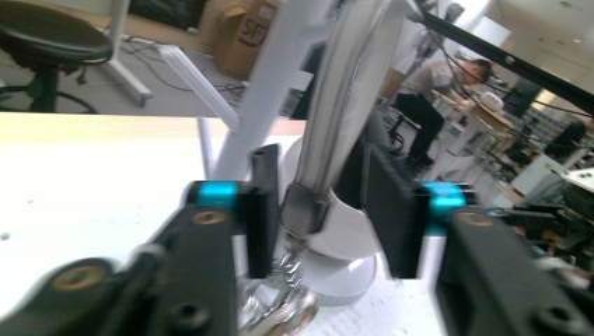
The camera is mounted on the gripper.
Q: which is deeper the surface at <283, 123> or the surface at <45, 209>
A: The surface at <283, 123>, I'd say.
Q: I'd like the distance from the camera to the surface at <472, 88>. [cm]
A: Depth: 255.0 centimetres.
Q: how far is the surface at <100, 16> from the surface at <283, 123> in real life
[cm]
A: Close to 160.7 centimetres.
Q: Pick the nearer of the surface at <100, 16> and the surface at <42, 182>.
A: The surface at <42, 182> is the nearer one.
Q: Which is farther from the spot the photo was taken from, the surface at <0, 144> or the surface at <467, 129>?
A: Probably the surface at <467, 129>.
